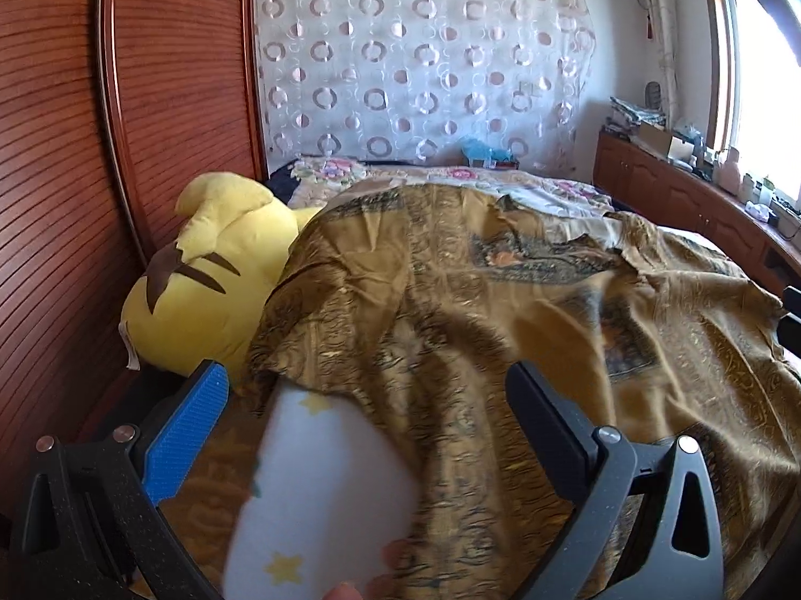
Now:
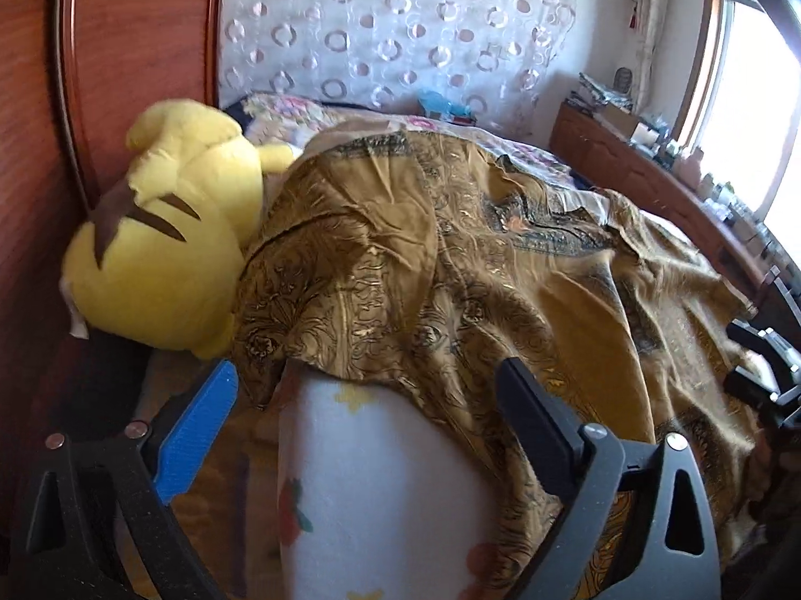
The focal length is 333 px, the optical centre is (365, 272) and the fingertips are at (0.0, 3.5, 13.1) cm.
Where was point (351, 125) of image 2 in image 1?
[361, 185]
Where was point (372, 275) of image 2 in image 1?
[340, 309]
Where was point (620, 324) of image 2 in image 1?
[590, 344]
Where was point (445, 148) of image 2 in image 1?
[438, 197]
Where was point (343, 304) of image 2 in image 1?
[313, 331]
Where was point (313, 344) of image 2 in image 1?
[285, 359]
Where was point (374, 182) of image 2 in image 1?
[362, 234]
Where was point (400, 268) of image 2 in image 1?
[366, 303]
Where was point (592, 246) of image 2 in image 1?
[589, 271]
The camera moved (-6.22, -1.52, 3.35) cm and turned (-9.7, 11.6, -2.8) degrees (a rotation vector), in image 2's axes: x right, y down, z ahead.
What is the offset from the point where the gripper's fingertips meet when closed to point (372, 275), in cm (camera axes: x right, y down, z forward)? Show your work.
Match in image 1: (340, 309)
Lens distortion: small
With the camera's turn undone = (340, 309) rotated by (9.7, -11.6, 2.8) degrees = (270, 250)
Parallax in x = 270 - 372 = -102 px
Pixels from centre = 270 - 365 = -95 px
Depth = (focal length * move right - pixels from centre * move ahead) / parallax = (333 * (-6.22) - (-95) * 3.35) / (-102) = (-2071.26 - (-318.25)) / (-102) = -1753.01 / (-102) = 17.2 cm
Right of the camera = (x - centre x) * depth / focal length = (372 - 365) * 17.2 / 333 = 0.4 cm
Down from the camera = (y - centre y) * depth / focal length = (275 - 272) * 17.2 / 333 = 0.2 cm
From the fingertips = (right, down, depth) - fingertips = (0.4, 0.2, 17.2) - (0.0, 3.5, 13.1) = (0.4, -3.3, 4.1) cm
Between the fingers? no
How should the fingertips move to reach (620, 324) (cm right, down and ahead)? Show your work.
Match in image 1: (590, 344)
Lens distortion: too large to triangulate
Estimated depth ≈ 17.0 cm
Right of the camera ≈ 16.9 cm
Down from the camera ≈ 3.4 cm
From the fingertips = (right, down, depth) - fingertips = (16.9, 3.4, 17.0) - (0.0, 3.5, 13.1) = (16.9, -0.1, 3.9) cm
Between the fingers? no
